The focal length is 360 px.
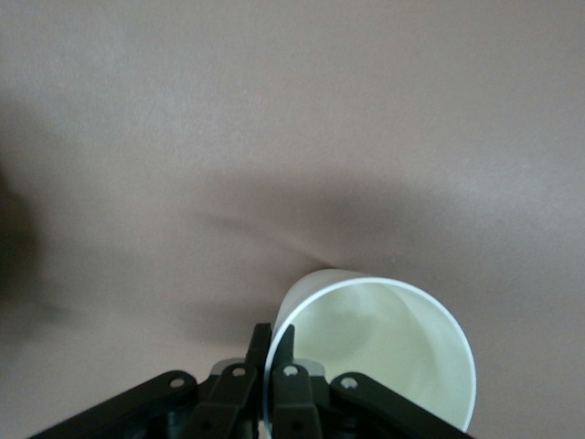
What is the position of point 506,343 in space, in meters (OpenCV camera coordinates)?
(0.137, 0.078, 0.228)

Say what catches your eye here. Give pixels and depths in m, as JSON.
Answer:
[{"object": "cup", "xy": [384, 357], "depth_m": 0.189}]

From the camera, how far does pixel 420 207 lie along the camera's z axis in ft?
0.687

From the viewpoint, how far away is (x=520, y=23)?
195 mm

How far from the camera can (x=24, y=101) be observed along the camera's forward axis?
0.187 meters

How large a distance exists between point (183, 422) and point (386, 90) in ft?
0.601

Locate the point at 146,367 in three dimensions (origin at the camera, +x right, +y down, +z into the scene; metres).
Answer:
(-0.091, 0.088, 0.216)

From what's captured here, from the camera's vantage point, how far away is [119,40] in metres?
0.185

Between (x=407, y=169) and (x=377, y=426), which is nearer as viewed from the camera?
(x=377, y=426)

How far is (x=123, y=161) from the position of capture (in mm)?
195

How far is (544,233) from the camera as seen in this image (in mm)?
217

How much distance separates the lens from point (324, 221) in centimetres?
20.7

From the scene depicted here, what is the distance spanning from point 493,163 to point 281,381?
0.576 feet

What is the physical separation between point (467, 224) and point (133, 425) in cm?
19.6

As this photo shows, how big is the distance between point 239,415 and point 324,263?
12.4 cm

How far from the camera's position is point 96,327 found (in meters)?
0.210

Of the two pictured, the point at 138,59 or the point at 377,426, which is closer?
the point at 377,426
